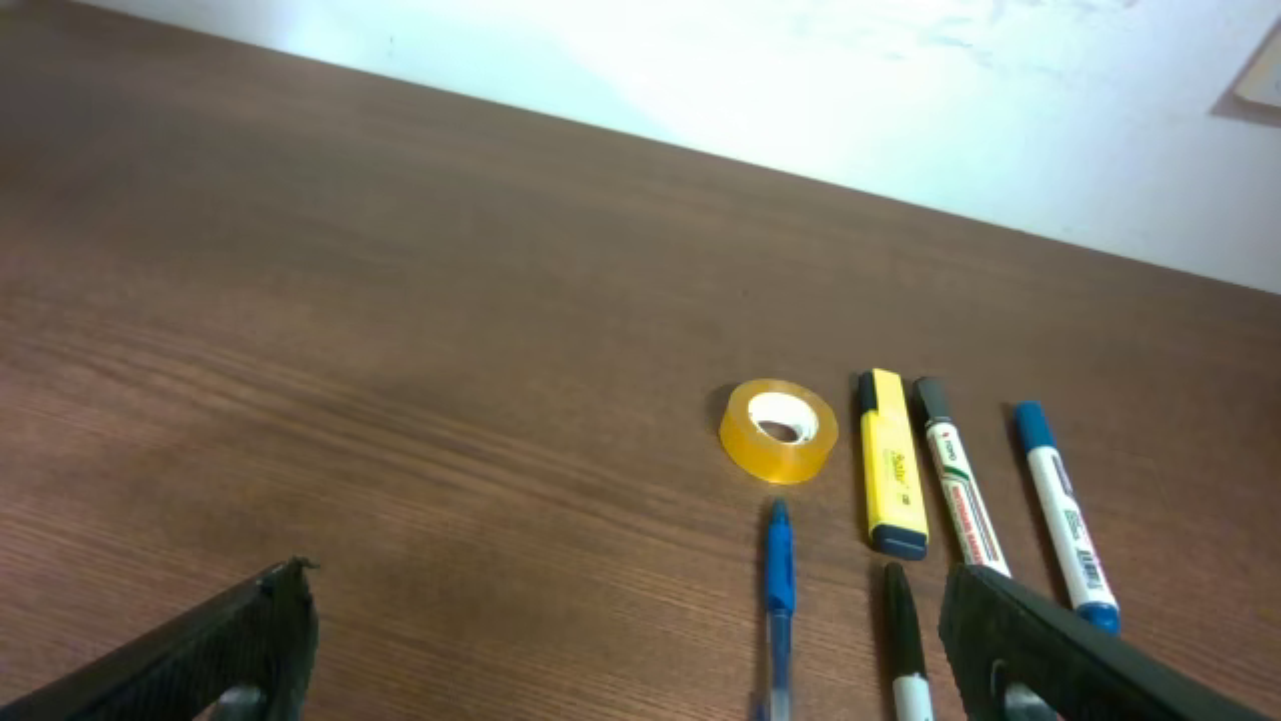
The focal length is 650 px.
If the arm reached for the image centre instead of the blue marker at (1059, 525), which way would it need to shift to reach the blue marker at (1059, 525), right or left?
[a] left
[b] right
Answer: [b]
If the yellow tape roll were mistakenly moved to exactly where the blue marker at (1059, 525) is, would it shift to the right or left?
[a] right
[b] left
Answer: [a]
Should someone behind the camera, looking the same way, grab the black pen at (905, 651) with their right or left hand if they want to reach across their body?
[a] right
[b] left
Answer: [b]
